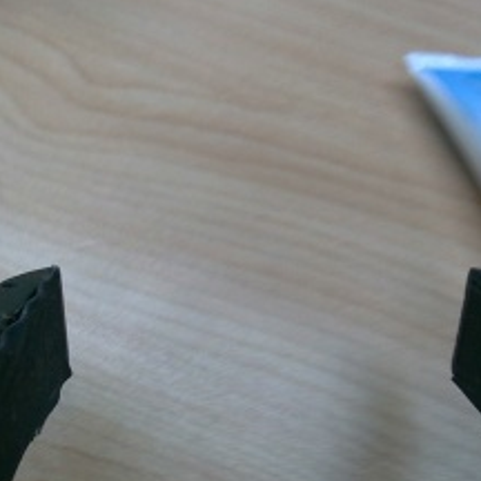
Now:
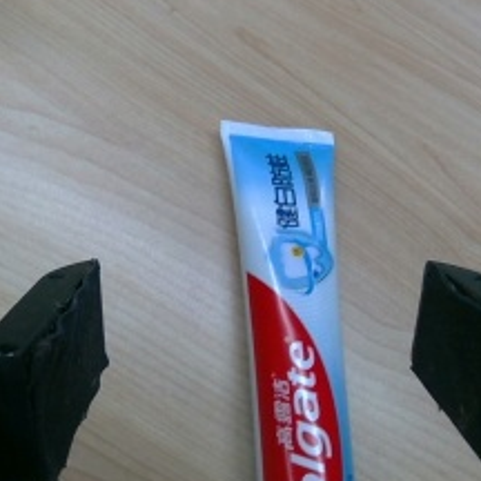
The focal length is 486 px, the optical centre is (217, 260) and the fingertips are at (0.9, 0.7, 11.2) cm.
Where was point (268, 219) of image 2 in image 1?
out of view
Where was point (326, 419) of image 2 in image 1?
out of view
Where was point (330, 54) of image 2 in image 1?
out of view
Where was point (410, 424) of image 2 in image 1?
out of view
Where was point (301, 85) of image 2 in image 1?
[479, 20]
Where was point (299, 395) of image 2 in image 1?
out of view
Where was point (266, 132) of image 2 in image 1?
[466, 63]
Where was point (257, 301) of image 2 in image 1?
out of view
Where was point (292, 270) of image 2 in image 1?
out of view
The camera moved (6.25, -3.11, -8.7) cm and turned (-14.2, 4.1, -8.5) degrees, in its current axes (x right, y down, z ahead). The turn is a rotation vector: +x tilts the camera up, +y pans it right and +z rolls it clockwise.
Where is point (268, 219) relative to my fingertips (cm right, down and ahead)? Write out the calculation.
Match in image 1: out of view, so can't triangulate
Depth ~ 21.4 cm
Right of the camera = (x - centre x) * depth / focal length = (268 - 217) * 21.4 / 486 = 2.2 cm
Down from the camera = (y - centre y) * depth / focal length = (219 - 260) * 21.4 / 486 = -1.8 cm
From the fingertips = (right, down, depth) - fingertips = (2.2, -1.8, 21.4) - (0.9, 0.7, 11.2) = (1.3, -2.5, 10.2) cm
If I closed now, would that point be between the fingertips? no
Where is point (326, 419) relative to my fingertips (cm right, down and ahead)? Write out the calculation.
Match in image 1: out of view, so can't triangulate
Depth ~ 18.3 cm
Right of the camera = (x - centre x) * depth / focal length = (326 - 217) * 18.3 / 486 = 4.1 cm
Down from the camera = (y - centre y) * depth / focal length = (419 - 260) * 18.3 / 486 = 6.0 cm
From the fingertips = (right, down, depth) - fingertips = (4.1, 6.0, 18.3) - (0.9, 0.7, 11.2) = (3.2, 5.3, 7.1) cm
If I closed now, would that point be between the fingertips? no
